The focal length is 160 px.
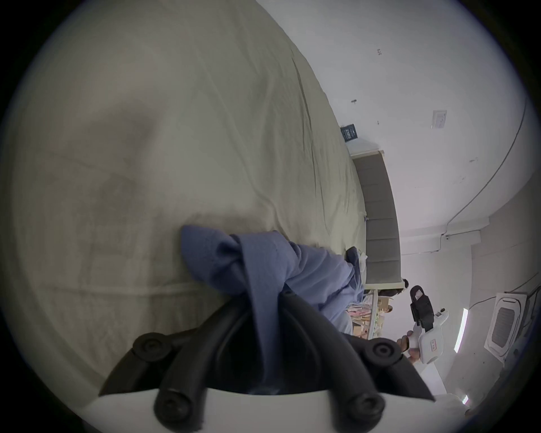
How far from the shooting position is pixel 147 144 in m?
0.069

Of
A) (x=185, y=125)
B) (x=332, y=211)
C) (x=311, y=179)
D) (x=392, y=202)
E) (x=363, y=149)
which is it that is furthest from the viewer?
(x=363, y=149)

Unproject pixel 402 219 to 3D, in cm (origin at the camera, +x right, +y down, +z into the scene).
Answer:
(178.0, 2.7, 167.8)

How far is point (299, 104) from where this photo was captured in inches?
11.33

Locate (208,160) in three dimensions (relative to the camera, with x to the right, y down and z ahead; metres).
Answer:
(-0.045, -0.041, 0.106)

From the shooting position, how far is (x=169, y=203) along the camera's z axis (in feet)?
0.267

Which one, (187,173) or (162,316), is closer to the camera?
(162,316)

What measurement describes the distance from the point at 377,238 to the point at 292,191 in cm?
113.5

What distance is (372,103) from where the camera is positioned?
32.22 inches

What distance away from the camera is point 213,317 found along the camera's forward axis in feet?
0.214

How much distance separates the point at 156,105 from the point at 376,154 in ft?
5.361

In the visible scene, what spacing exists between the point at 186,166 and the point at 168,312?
0.092m

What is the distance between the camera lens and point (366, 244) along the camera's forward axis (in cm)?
105.0

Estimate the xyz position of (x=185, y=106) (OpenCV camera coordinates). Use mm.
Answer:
(-62, -81, 88)

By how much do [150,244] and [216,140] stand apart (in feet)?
0.294

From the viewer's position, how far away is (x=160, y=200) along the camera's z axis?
3.03 inches

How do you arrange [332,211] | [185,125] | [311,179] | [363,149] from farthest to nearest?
1. [363,149]
2. [332,211]
3. [311,179]
4. [185,125]

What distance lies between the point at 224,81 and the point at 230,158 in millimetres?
89

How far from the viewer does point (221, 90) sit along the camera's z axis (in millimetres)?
115

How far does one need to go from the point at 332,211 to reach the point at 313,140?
17.0 cm

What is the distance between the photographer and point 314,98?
1.418ft

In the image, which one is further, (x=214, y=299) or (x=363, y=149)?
(x=363, y=149)

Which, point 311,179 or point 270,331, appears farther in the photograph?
point 311,179
